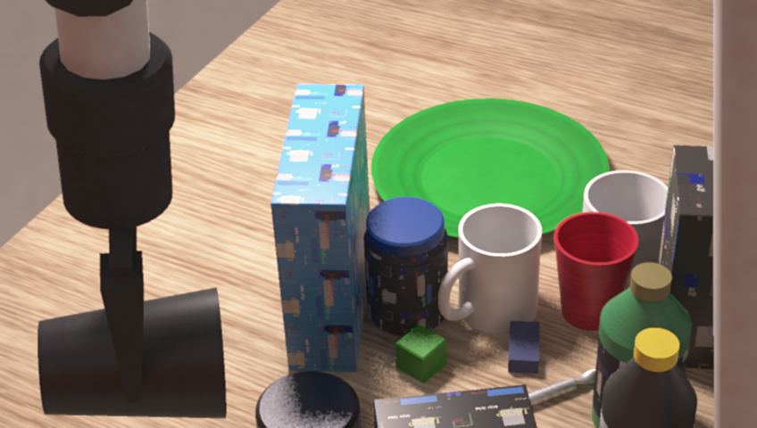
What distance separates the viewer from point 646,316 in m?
1.012

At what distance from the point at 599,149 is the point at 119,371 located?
0.710 metres

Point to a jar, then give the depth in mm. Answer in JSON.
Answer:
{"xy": [404, 264], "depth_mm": 1132}

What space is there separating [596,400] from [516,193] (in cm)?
31.1

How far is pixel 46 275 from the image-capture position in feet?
4.176

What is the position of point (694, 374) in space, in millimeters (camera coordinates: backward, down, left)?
(-1143, 137, -269)

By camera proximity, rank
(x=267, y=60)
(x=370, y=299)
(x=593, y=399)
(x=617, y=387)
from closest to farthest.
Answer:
(x=617, y=387) < (x=593, y=399) < (x=370, y=299) < (x=267, y=60)

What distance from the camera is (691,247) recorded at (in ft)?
3.495

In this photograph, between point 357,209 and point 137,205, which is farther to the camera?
point 357,209

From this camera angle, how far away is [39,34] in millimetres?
3238

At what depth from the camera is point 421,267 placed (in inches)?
44.75

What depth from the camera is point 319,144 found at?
3.628ft

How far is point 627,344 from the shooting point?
101.8 cm

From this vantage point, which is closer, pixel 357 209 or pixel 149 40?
pixel 149 40

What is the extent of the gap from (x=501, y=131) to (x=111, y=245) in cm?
77.0

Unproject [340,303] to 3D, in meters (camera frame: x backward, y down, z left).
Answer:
(-1.108, 0.074, 0.031)

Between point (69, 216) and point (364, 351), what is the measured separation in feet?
1.184

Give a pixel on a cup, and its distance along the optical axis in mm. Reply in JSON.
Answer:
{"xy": [166, 362], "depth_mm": 788}

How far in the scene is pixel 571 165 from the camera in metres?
1.365
